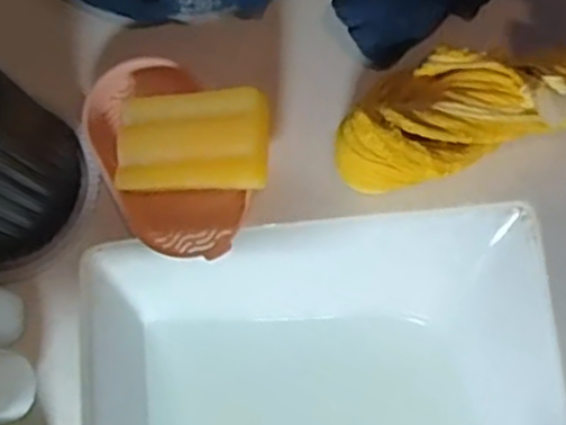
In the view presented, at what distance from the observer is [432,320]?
0.603 m

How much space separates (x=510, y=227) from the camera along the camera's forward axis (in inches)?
21.80

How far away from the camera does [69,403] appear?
550mm

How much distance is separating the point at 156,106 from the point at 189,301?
6.46 inches

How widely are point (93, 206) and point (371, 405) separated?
0.893 feet

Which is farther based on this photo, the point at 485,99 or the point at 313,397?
the point at 313,397

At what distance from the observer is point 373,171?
1.672 ft

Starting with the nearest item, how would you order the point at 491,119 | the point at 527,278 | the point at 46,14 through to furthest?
1. the point at 491,119
2. the point at 527,278
3. the point at 46,14

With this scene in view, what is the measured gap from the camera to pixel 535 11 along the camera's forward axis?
563mm

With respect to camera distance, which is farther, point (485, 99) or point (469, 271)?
point (469, 271)

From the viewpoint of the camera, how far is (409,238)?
0.580 meters

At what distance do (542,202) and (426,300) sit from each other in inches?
4.89

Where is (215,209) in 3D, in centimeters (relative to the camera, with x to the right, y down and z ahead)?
(-4.8, -0.2, 56.3)

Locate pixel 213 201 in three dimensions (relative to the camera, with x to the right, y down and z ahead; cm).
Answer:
(-4.8, -0.7, 56.1)

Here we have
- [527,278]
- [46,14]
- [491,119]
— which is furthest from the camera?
[46,14]

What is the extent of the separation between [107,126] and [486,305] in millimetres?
312

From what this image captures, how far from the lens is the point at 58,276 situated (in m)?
0.562

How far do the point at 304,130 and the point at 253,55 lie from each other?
72mm

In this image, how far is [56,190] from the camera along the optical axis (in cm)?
52.0

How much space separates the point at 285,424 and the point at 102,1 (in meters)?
0.358

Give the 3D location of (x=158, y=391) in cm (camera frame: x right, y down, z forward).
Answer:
(-10.0, 14.7, 63.9)

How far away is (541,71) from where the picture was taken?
496 mm

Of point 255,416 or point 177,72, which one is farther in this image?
point 255,416
